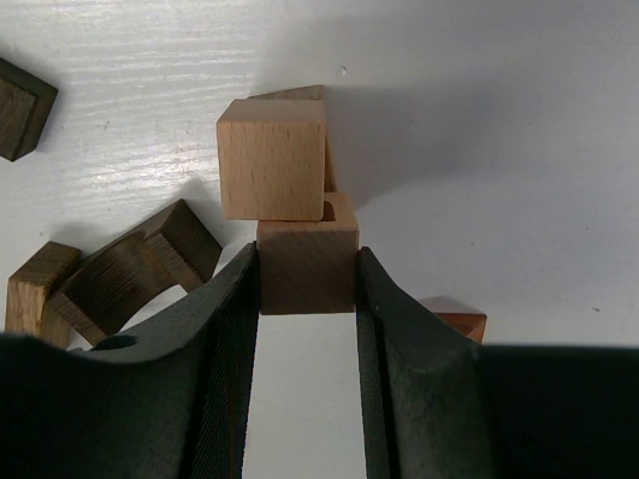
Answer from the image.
1. A helper must lay a rope straight from the camera to one object. Which requires the shortest rope, the arch or the pale cube at pixel column 272, row 159?
the pale cube
2. In which direction, left or right, would the arch travel across the frame if it were brought toward the middle?
right
3. Suppose a hand passes sideways just in front of the lens, blocking the pale cube at pixel column 272, row 159 earlier than the arch. From which side, left or right, did it enter?
right
4. Sliding a ruler held flat across the picture from its top edge downward, which of the pale cube at pixel column 272, row 159 or the arch does the ruler reach first?
the pale cube
5. Under the convention that brightness falls off with distance from the lens in a depth image, which object shows up more dimly, the arch or the pale cube at pixel column 272, row 159?
the arch
